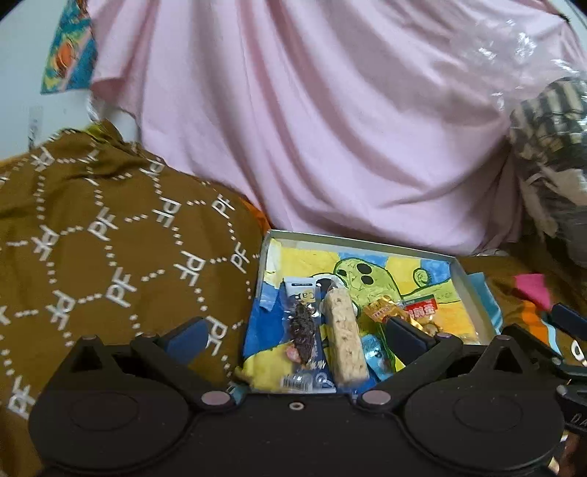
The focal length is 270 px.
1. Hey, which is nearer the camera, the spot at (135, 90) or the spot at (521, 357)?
Looks like the spot at (521, 357).
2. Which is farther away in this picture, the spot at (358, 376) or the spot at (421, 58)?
The spot at (421, 58) sits farther back.
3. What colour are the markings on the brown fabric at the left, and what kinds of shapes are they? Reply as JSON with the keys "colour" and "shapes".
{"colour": "white", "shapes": ["bones", "dots"]}
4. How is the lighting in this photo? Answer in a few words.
Bright and fairly even
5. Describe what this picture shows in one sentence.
A black gripper reaches toward a shallow tray holding several small packaged items and a pale oblong bar, with a brown patterned fabric on the left and a pink cloth draped behind.
